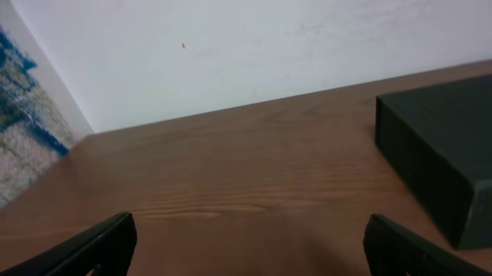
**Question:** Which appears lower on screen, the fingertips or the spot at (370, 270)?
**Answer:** the spot at (370, 270)

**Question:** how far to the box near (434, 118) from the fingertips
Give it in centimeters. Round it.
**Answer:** 27

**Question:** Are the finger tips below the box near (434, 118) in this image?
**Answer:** yes

